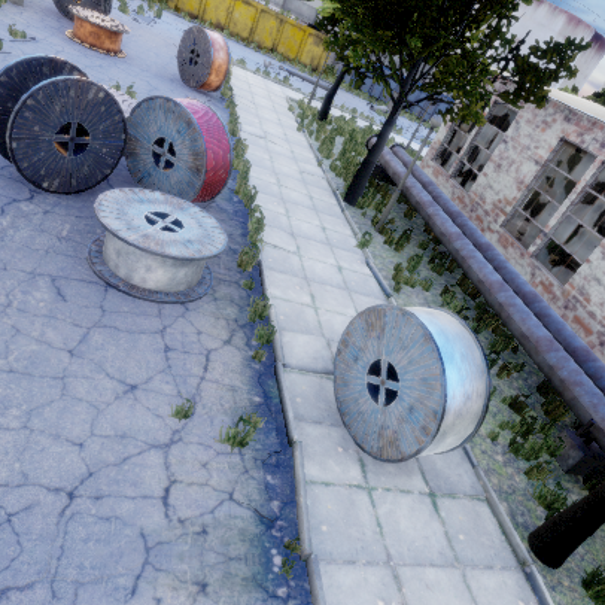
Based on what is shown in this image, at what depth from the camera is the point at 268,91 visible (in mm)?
24759

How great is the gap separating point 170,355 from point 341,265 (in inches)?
224

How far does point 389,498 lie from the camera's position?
6.09 meters

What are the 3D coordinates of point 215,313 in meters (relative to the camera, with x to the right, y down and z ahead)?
(-1.43, 0.20, 7.86)

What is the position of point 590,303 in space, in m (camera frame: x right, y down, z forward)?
(7.42, 0.05, 12.20)

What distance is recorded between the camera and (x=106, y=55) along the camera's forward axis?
1784 centimetres

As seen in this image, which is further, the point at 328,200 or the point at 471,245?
the point at 328,200

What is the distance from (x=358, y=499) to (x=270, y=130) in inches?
624

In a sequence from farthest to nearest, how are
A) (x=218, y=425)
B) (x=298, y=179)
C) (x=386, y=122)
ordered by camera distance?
(x=298, y=179), (x=386, y=122), (x=218, y=425)

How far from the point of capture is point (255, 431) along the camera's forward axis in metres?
6.07

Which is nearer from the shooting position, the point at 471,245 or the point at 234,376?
the point at 234,376

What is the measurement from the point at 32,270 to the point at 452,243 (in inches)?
384

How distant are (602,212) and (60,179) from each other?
2553 centimetres

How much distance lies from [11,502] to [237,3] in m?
37.3

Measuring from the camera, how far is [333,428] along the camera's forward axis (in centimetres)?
674

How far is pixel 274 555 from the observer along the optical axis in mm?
4856

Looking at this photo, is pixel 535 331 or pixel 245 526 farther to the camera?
pixel 535 331

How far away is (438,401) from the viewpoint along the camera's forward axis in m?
5.50

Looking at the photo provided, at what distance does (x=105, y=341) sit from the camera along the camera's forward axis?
6381mm

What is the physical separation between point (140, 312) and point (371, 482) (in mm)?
4129

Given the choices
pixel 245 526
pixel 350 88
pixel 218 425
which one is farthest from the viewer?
pixel 350 88

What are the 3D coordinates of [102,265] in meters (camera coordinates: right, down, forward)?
(-3.17, -0.56, 7.63)

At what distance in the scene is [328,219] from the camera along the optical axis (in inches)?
530
